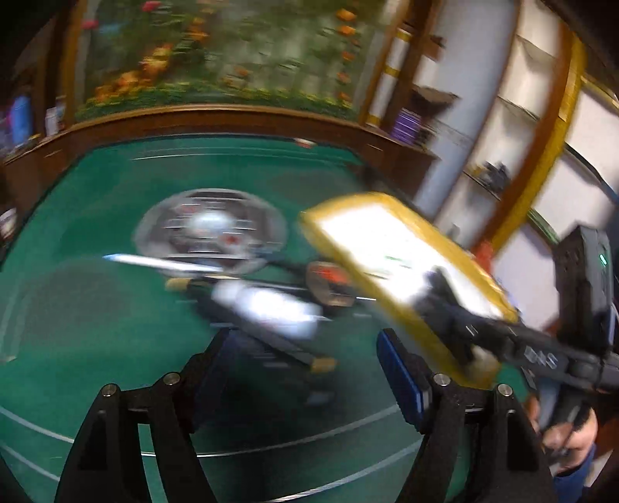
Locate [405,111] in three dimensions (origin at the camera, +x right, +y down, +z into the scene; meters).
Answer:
(0.633, -0.988, 1.172)

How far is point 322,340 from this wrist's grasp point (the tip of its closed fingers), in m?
0.10

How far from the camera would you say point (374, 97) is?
120.1 cm

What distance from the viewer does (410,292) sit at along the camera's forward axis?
0.29 m

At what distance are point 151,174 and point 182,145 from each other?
0.17 meters

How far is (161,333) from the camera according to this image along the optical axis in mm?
179

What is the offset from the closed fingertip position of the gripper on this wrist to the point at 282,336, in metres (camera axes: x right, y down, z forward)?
(-0.019, 0.022, 0.060)

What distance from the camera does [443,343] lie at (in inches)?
7.23

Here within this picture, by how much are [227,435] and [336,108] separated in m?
1.53

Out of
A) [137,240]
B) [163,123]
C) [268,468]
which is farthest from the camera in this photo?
[163,123]

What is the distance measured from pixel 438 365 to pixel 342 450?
0.12 meters

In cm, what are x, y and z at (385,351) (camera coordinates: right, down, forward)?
(3.6, 3.8, 10.0)

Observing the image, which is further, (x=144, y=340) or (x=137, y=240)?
(x=137, y=240)

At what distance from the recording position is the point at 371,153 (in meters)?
1.35

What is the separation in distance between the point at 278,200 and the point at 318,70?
1.23 m

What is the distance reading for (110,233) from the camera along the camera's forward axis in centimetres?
23.8

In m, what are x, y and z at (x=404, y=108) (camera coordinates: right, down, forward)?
(0.642, -1.033, 1.193)

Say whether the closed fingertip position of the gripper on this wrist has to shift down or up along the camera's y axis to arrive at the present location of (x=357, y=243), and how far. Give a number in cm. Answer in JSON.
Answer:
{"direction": "up", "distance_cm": 6.5}

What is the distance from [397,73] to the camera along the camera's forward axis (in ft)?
3.63

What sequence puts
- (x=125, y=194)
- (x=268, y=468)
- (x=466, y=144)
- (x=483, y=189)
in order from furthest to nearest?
(x=466, y=144) → (x=483, y=189) → (x=125, y=194) → (x=268, y=468)

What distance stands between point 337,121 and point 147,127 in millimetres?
1065

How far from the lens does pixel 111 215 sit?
26.0cm

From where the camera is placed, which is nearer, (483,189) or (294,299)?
(294,299)

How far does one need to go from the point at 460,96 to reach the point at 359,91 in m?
0.74

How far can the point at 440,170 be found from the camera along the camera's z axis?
1.39 m

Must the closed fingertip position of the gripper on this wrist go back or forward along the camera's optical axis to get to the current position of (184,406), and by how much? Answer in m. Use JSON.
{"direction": "back", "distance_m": 0.070}

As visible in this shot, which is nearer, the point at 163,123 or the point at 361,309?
the point at 361,309
